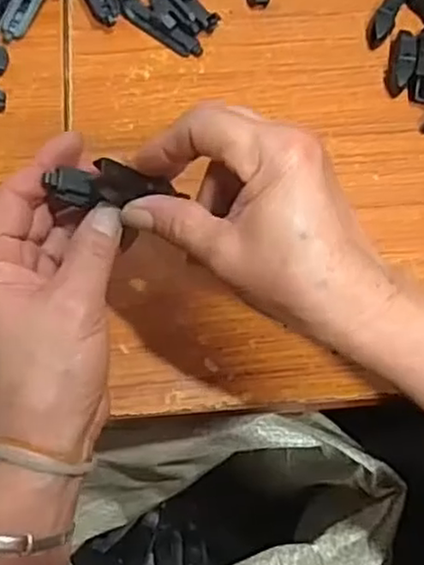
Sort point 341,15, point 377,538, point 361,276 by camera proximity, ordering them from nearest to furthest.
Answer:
point 361,276 < point 377,538 < point 341,15

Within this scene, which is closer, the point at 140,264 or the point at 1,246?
the point at 1,246

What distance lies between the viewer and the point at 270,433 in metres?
0.477

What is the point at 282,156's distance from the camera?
279mm

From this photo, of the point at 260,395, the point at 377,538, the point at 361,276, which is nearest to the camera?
the point at 361,276

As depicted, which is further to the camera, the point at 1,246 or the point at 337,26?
the point at 337,26

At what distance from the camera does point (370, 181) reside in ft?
1.492

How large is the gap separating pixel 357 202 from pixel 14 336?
0.256 metres

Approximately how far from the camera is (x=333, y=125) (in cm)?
47.2

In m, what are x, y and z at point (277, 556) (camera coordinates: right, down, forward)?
(0.042, 0.176, 0.447)

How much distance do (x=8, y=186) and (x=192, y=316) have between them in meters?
0.148

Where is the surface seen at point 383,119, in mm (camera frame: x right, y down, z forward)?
(121, -116, 476)

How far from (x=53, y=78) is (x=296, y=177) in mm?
263

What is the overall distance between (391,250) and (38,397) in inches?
10.09

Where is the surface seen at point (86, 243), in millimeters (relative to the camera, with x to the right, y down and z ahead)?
(-58, -18, 311)

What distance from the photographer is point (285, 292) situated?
0.289 meters

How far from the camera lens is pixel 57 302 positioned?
28.8 cm

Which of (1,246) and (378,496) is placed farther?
(378,496)

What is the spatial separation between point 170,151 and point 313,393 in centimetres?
17.9

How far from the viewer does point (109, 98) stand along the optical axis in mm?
470

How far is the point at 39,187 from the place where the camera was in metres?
0.320

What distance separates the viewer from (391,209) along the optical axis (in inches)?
17.65

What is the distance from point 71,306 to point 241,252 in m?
0.077
